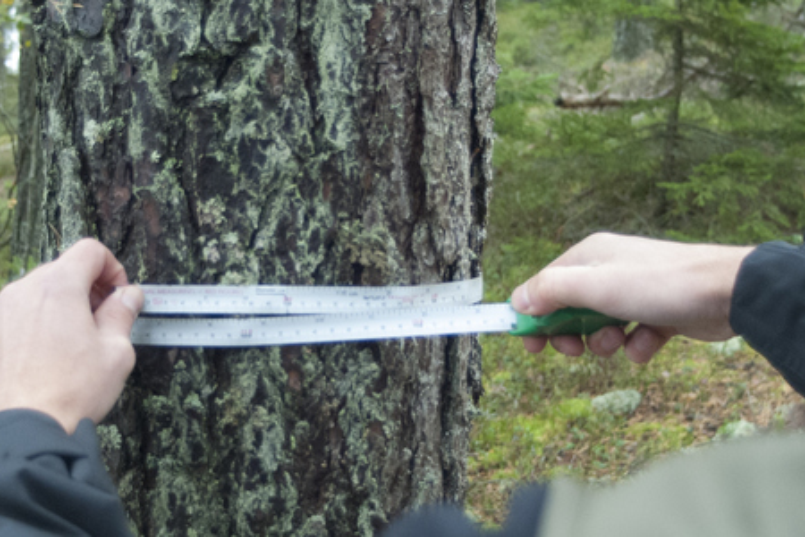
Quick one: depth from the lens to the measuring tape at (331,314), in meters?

0.522 m

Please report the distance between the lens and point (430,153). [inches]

20.5 in

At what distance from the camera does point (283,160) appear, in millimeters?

500 mm

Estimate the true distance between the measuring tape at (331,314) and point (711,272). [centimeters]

22.7 cm

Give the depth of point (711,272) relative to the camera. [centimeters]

53.2 cm

